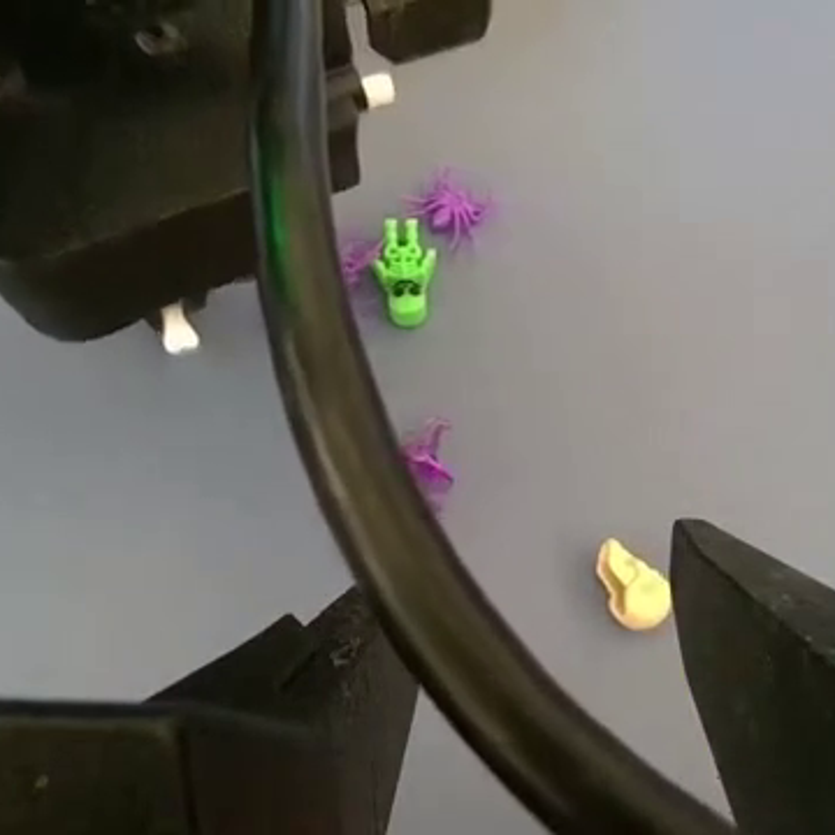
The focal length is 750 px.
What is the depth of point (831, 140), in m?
0.28
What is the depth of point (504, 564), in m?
0.20
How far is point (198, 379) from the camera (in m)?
0.22
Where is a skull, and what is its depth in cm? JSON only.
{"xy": [636, 587], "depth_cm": 19.6}
